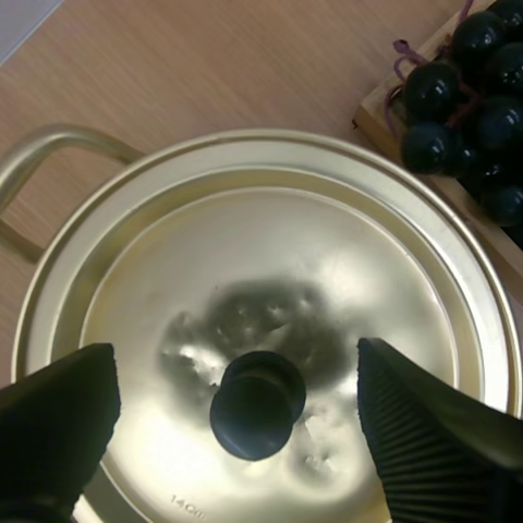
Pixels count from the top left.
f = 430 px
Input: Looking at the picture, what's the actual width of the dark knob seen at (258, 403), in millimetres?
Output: 23 millimetres
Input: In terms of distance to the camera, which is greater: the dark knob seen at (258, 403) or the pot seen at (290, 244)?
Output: the pot
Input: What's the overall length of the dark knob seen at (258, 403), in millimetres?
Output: 33 millimetres
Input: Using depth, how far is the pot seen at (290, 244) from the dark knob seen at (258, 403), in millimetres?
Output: 54 millimetres
